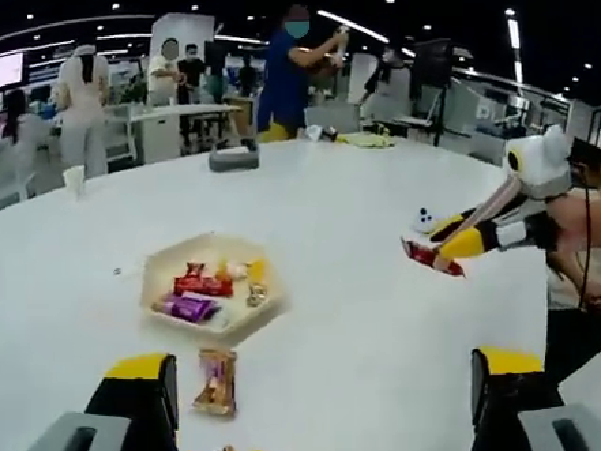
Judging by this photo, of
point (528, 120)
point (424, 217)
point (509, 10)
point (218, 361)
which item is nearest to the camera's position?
point (218, 361)

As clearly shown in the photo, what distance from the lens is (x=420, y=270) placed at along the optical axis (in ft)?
1.550

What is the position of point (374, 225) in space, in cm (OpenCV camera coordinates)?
(15.9, 0.0, 61.2)

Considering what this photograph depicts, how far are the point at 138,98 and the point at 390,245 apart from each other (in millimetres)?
3034

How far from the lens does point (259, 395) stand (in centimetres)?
25.6

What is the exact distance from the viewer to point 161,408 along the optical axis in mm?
69

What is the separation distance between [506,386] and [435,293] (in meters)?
0.382

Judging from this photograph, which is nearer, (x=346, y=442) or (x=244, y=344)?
(x=346, y=442)

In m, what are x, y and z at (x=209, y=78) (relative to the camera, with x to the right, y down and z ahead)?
(-1.289, -2.014, 3.483)

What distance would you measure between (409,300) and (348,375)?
0.552 feet

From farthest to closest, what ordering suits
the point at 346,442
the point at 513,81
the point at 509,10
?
the point at 513,81
the point at 509,10
the point at 346,442

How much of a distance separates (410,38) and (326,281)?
6.159 m

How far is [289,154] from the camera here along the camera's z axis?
1103 millimetres

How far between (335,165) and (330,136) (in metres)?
0.446

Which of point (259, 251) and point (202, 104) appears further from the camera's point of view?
point (202, 104)

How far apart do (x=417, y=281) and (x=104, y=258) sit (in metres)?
0.545

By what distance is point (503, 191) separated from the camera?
262 mm

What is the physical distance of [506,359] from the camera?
0.082m

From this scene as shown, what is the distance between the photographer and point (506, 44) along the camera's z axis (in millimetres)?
3452

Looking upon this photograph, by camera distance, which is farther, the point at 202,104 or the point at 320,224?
the point at 202,104

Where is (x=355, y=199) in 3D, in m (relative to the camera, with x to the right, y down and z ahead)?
(0.140, -0.067, 0.734)

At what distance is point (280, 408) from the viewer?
0.803 feet

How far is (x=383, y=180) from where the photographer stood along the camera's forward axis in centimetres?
91.0
